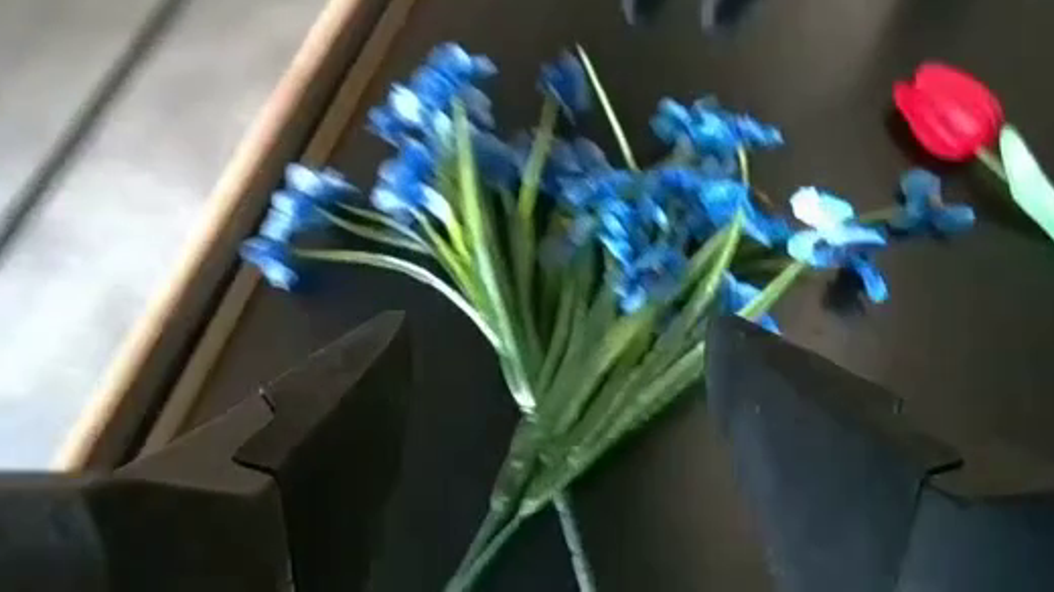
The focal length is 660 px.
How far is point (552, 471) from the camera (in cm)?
26.2
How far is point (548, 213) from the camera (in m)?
0.338
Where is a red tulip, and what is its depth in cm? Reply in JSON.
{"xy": [951, 108], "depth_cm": 30.7}
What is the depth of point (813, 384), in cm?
7.8
